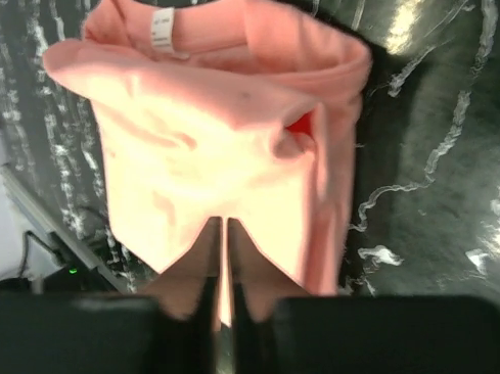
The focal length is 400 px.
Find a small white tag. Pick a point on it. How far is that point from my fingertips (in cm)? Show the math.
Where the fingertips would meet: at (223, 224), depth ≈ 14.9 cm
Small white tag: at (164, 16), depth ≈ 25.9 cm
Ahead = object depth − fingertip depth = 25.9 − 14.9 = 11.0 cm
Right of the fingertips ≈ -4.0 cm
Down from the fingertips ≈ -12.0 cm
Straight-line distance = √(ahead² + right² + down²) = √(11.0² + (-4.0)² + (-12.0)²) = 16.8 cm
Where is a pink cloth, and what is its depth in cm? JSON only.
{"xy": [234, 127], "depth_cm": 16.3}
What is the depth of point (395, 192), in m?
0.202
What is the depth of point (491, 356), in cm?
3.1
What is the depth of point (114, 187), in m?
0.351
